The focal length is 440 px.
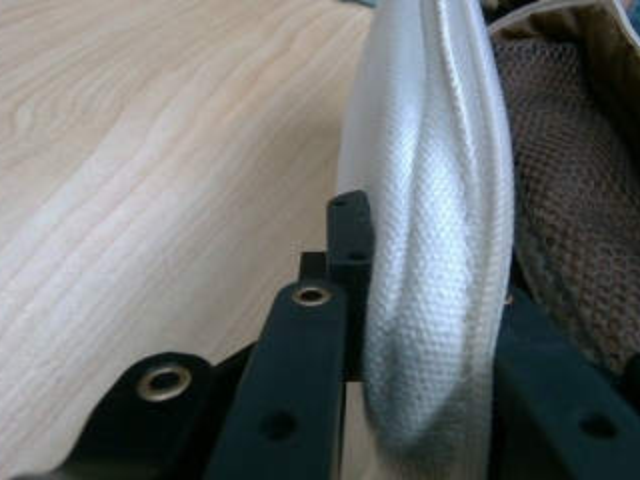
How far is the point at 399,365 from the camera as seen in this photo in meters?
0.07

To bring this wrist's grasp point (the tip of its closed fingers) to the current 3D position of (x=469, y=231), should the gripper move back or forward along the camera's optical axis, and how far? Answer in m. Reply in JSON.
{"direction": "back", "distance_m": 0.034}

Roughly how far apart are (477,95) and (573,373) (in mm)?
54

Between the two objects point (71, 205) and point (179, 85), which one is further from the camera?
point (179, 85)

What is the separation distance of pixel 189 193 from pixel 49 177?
0.187 feet

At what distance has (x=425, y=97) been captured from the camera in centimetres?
9.0

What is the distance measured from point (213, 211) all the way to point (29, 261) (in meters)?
0.07

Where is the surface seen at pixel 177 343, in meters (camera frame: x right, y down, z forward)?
(-0.054, 0.039, 0.169)

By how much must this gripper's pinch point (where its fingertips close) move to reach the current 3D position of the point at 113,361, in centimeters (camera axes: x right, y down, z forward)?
(-9.1, 4.1, 4.9)

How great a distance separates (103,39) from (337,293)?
23.9cm

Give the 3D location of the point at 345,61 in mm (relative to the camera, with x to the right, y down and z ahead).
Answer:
(18, -126, 303)

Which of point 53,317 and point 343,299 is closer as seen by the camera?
point 343,299

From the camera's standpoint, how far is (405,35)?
9.7 cm

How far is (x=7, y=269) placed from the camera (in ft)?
0.55

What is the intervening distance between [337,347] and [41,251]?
0.506 ft

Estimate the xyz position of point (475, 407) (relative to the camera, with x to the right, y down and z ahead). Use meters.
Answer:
(0.025, 0.027, 0.068)

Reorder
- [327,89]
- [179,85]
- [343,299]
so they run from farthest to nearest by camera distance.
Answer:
[327,89], [179,85], [343,299]

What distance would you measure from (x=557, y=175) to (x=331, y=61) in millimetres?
179

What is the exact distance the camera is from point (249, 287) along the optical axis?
189 mm

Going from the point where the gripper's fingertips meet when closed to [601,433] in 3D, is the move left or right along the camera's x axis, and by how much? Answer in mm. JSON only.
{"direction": "right", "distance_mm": 18}

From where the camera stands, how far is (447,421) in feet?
0.23

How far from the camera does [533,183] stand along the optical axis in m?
0.18

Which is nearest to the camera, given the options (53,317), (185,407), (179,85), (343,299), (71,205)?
(185,407)

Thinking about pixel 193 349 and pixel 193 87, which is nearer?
pixel 193 349

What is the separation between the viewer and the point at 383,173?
0.09 m

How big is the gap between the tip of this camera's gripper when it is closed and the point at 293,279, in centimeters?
9.2

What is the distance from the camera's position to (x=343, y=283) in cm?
8.5
